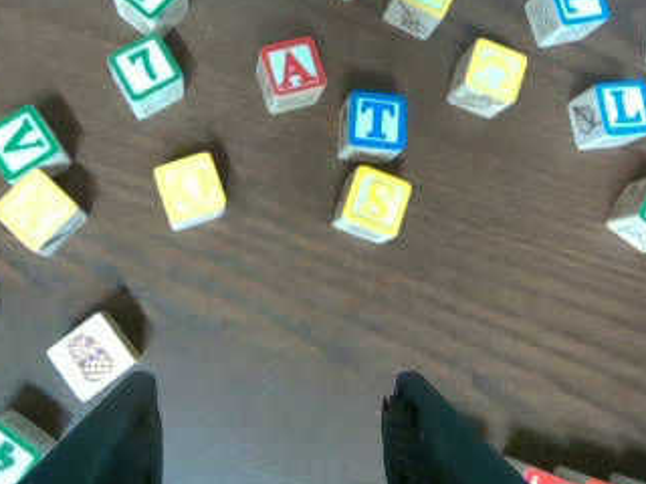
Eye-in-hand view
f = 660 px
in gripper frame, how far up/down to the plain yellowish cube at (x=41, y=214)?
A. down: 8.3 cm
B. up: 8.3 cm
A
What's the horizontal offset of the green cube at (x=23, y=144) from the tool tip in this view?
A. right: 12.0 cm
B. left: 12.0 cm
B
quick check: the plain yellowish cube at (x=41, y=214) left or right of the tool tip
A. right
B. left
B
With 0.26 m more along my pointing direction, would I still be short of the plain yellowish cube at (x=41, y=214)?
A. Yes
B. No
B
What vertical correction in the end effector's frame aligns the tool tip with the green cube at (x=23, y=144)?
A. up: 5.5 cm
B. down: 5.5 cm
B
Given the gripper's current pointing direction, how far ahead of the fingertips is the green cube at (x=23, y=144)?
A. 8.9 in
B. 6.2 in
A
